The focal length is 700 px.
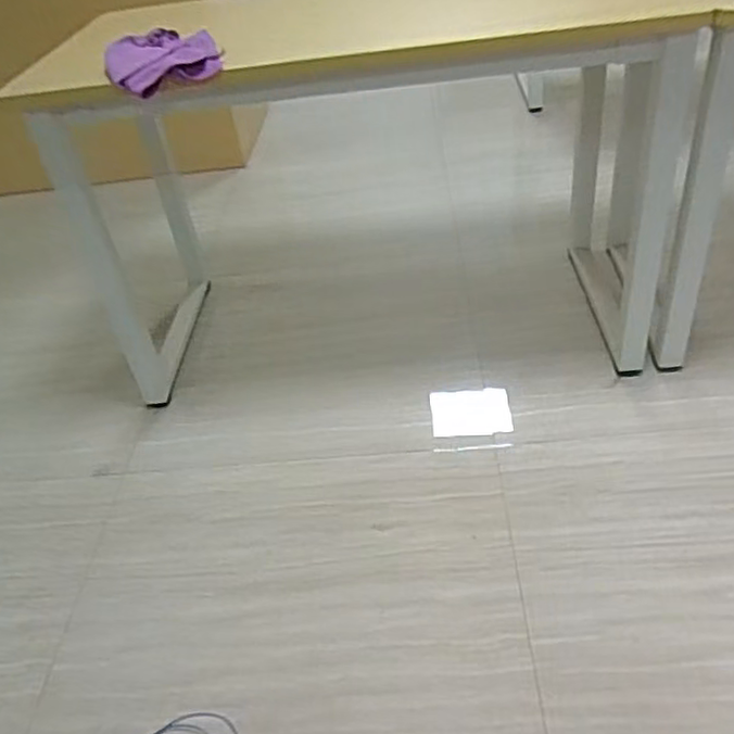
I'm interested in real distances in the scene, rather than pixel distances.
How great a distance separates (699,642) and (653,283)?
2.421ft

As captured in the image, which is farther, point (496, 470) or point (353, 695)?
point (496, 470)

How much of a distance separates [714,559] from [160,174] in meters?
1.64

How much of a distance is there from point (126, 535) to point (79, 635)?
0.23 m

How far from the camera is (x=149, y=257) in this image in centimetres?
179.7

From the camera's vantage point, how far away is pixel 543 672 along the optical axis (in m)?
1.09

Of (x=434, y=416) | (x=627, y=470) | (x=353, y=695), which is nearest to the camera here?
(x=353, y=695)

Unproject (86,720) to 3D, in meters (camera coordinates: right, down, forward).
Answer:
(-0.453, 0.570, 1.127)

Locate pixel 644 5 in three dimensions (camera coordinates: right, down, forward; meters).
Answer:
(0.823, -1.071, 2.073)

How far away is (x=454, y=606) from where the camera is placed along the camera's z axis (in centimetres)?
120.5

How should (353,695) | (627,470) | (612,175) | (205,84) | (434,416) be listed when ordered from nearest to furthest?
(353,695) → (205,84) → (627,470) → (434,416) → (612,175)

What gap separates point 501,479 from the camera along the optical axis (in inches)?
55.20

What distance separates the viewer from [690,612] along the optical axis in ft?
3.71

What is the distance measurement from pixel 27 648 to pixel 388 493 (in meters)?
0.70

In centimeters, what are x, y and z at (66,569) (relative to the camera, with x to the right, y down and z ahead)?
(-57.9, 39.1, 134.8)

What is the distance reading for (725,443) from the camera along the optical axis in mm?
1453

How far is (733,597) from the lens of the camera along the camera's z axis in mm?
1129

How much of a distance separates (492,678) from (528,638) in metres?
0.09

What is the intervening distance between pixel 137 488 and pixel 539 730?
94.1 centimetres

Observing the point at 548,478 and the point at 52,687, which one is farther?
the point at 548,478

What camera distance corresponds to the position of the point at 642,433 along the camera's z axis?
1497 millimetres

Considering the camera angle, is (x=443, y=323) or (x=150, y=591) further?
(x=443, y=323)

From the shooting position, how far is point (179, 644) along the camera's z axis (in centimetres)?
122.7
